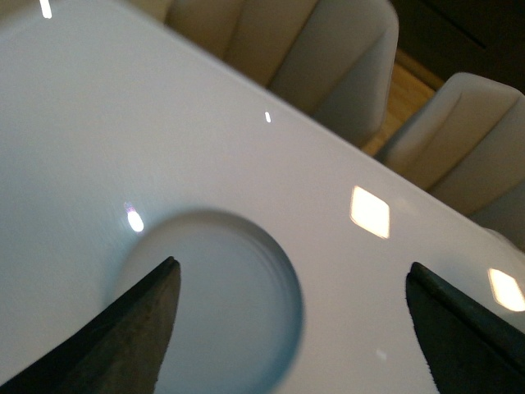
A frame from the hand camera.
* **required fingertip move to reach the plate near [221, 304] (inches; use signs: + is right and up and forward):** (-2, -8, 6)
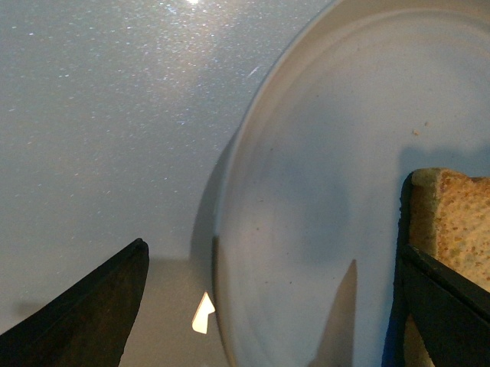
* **required fingertip move to reach the bread near [459, 222] (inches; count right and up and forward as positive):** (3, 0, 1)
